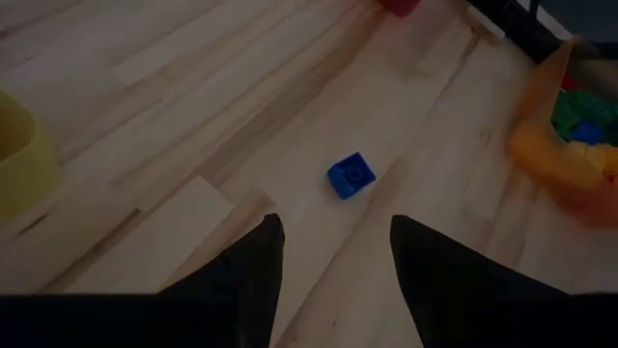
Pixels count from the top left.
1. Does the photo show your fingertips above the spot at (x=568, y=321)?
yes
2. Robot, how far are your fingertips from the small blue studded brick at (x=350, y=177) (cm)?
18.2 centimetres
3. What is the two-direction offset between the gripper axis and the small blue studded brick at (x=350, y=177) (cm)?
2.5 centimetres right; 4.4 centimetres down
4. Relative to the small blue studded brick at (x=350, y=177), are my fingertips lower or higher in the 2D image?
lower
